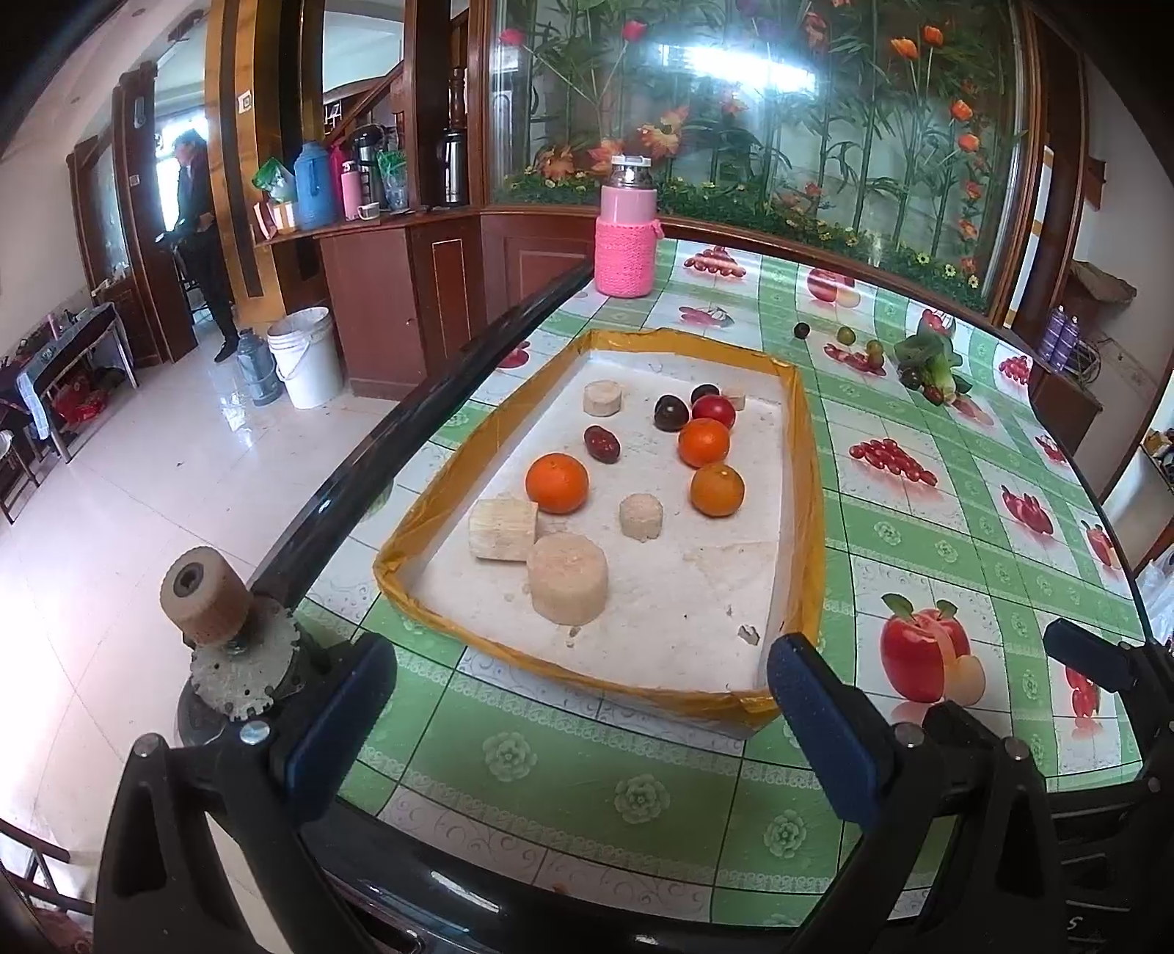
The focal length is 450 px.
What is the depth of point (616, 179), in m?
0.425
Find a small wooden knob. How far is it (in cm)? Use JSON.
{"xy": [205, 597], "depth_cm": 11.1}
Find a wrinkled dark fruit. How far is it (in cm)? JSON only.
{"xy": [601, 442], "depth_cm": 28.9}
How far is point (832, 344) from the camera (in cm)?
48.2
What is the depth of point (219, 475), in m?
1.362
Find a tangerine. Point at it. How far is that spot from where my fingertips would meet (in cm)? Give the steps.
Where the fingertips would meet: at (579, 623), depth: about 13.1 cm
Tangerine: at (556, 478), depth: about 24.6 cm
Ahead = object depth - fingertip depth = 24.6 - 13.1 = 11.5 cm
Right of the fingertips: about -1.3 cm
Down from the fingertips: about -4.9 cm
Straight-line distance = sqrt(ahead^2 + right^2 + down^2) = sqrt(11.5^2 + (-1.3)^2 + (-4.9)^2) = 12.6 cm
